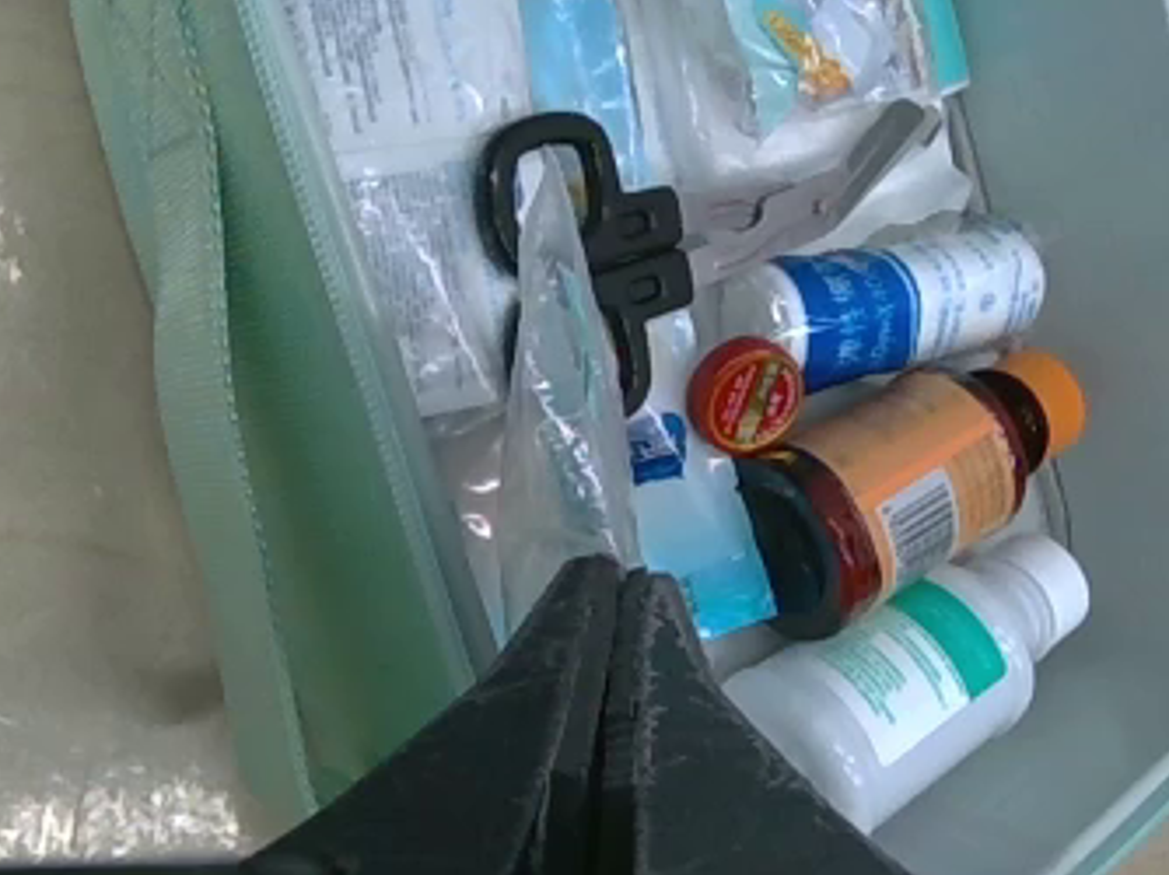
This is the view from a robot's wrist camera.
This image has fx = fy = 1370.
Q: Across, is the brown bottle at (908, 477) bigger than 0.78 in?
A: yes
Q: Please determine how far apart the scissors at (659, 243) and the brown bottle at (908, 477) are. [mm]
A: 77 mm
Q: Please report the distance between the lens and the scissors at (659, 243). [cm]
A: 27.4 cm
